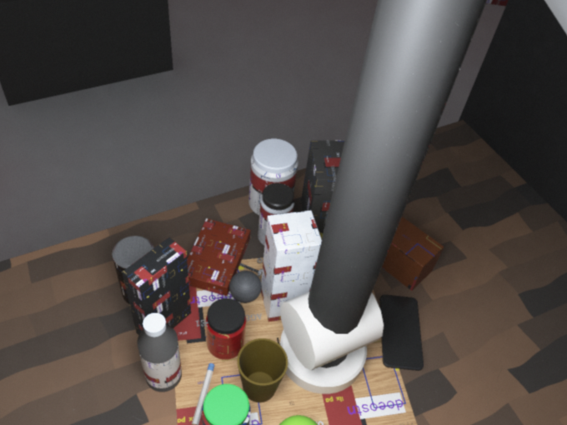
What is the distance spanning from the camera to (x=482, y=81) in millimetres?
1299

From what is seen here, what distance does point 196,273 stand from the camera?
1002 millimetres

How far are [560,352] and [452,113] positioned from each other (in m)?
1.755

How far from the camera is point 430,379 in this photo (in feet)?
3.085

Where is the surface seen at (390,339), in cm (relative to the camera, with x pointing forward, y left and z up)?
(97.3, -18.3, -21.8)

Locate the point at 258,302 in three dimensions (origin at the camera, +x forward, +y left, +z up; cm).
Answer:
(100.9, 4.4, -15.9)

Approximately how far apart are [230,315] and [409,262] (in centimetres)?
34.3

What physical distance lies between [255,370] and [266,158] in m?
0.378

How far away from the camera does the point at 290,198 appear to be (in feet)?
3.302

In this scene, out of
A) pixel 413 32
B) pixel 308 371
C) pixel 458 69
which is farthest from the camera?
pixel 308 371

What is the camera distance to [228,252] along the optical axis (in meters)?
1.038

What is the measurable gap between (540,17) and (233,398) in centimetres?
91.3

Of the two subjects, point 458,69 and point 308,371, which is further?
point 308,371

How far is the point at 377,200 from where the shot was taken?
59.3cm

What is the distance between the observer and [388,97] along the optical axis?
0.499 metres

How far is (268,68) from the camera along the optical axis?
105.92 inches

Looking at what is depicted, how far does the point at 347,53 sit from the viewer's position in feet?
9.265

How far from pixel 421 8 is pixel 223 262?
0.673 meters

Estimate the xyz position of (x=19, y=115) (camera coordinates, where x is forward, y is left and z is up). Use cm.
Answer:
(234.0, 108.3, 39.8)

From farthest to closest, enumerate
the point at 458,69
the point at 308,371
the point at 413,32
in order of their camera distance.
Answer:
1. the point at 308,371
2. the point at 458,69
3. the point at 413,32

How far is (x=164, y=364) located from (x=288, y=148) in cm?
45.8
